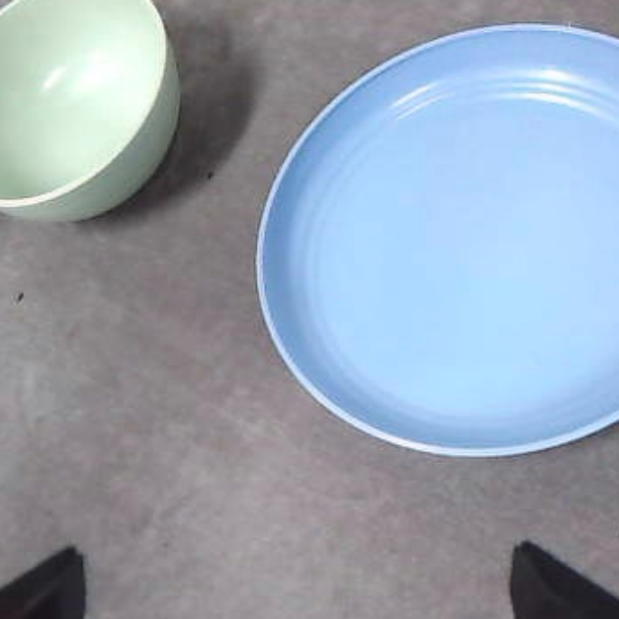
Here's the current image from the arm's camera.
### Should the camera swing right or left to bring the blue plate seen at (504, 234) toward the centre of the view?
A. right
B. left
A.

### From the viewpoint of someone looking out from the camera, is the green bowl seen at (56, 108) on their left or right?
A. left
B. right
A.

